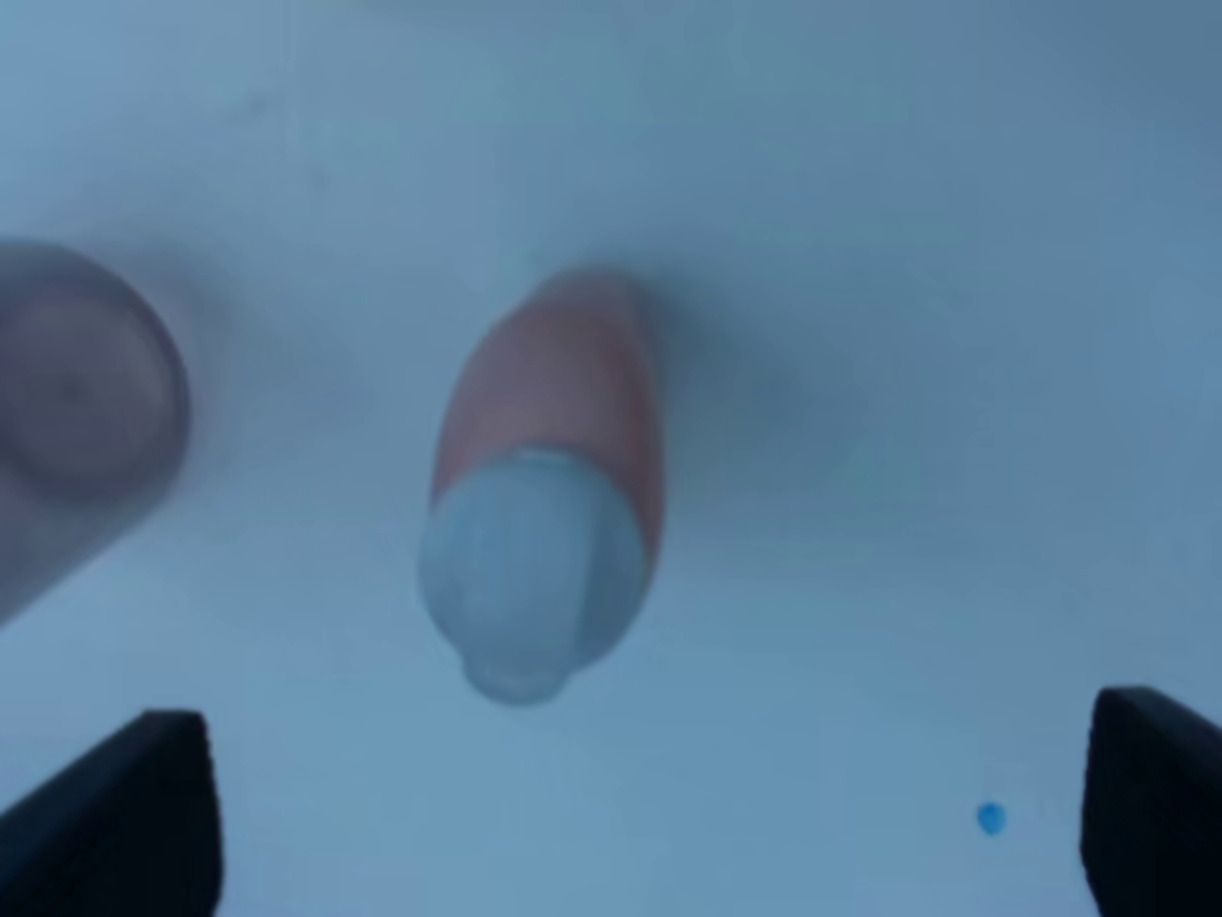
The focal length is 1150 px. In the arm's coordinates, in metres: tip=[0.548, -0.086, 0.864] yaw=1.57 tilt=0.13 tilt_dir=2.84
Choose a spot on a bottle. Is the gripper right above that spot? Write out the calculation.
Bottle: pixel (541, 543)
Going straight down, the gripper lands at: (602, 441)
Gap right in the image ≈ -0.011 m
Gap up in the image ≈ 0.016 m, after correcting for the viewing angle (in raw pixels, the point is below the landing spot)
Image right, in the arm's axes = (cos(yaw), sin(yaw)) = (cos(1.57), sin(1.57)) = (0.001, 1.000)
Image up, in the arm's axes = (-sin(yaw), cos(yaw)) = (-1.000, 0.001)
Move = gap right × image right + gap up × image up = -0.011 × (0.001, 1.000) + 0.016 × (-1.000, 0.001) = (-0.016, -0.011) m
Goal = tip + move = (0.548, -0.086) + (-0.016, -0.011) = (0.532, -0.097) m
Length of the move = √((-0.016)² + (-0.011)²) = 0.019 m
Lined up (within 0.02 m)? 0.019 < 0.02, so yes
